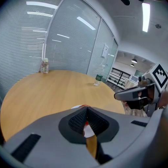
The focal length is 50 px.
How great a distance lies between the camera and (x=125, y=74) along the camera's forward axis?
2.64 meters

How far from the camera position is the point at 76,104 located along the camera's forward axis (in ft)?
0.84

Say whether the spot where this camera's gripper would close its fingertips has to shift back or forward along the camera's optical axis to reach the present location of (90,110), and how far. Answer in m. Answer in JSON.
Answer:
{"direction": "back", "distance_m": 0.018}

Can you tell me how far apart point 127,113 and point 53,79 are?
1.81 m

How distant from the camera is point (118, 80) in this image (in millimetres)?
2930

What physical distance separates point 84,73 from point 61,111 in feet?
4.02

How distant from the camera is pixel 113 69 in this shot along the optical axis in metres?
3.18

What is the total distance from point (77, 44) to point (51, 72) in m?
0.71

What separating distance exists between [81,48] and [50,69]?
74.0cm

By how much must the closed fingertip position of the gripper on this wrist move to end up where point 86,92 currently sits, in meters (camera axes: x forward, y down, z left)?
(0.259, 0.016, -0.003)

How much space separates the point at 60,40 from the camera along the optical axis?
61.0 cm

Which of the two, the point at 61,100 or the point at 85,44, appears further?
the point at 85,44

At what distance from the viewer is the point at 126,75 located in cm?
262.5

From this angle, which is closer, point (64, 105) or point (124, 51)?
point (64, 105)

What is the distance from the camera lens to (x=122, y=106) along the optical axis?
294mm

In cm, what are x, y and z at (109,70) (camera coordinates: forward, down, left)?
(262.4, -82.1, -146.1)

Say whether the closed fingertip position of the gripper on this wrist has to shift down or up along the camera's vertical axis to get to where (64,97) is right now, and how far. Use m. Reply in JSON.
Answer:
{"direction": "down", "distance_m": 0.029}

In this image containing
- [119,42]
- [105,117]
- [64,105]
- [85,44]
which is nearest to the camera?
[105,117]

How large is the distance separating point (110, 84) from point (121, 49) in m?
2.24

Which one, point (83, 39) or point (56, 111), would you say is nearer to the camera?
point (56, 111)

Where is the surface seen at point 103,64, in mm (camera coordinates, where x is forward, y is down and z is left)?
(1869, -811, -800)

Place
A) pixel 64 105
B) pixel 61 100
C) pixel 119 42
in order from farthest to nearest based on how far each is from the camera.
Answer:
1. pixel 119 42
2. pixel 61 100
3. pixel 64 105

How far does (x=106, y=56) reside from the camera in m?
1.72

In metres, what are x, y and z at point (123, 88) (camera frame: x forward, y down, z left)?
(2.516, 0.280, -2.422)

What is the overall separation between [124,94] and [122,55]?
5468mm

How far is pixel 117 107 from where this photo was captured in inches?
10.89

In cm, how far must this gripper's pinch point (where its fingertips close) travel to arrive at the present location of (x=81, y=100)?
19.1
